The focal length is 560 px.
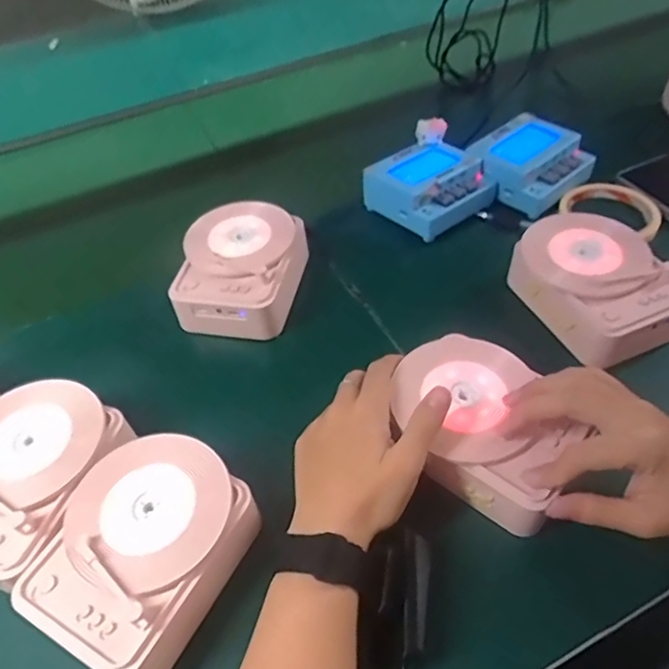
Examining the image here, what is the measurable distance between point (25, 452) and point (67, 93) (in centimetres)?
95.9

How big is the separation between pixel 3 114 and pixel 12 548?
1.07 meters

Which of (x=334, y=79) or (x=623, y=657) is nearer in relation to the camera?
(x=623, y=657)

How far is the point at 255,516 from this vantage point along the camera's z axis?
359 mm

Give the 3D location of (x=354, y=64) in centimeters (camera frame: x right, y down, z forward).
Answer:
(3.6, -48.6, 101.5)

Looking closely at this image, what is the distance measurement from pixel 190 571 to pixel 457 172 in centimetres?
43.9

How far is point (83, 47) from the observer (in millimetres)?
1088

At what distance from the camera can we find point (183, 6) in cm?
112.8

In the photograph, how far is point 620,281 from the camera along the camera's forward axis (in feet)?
1.46

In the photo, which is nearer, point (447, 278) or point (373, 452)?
point (373, 452)

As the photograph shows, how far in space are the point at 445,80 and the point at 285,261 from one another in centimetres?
48.2

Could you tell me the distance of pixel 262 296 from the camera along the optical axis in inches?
18.70

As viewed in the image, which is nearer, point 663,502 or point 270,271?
point 663,502

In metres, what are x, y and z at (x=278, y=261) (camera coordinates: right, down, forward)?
(-0.050, -0.065, 0.499)

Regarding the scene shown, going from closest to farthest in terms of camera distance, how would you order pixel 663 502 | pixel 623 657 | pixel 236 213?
pixel 663 502 < pixel 623 657 < pixel 236 213

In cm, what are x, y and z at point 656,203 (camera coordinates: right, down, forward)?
(32.7, -13.3, 57.2)

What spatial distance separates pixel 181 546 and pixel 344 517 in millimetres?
101

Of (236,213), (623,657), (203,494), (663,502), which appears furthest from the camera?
(236,213)

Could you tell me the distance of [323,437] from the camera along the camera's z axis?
362mm

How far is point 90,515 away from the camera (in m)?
0.35

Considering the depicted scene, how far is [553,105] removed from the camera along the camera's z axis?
889 mm

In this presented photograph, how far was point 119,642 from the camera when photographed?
0.31 metres
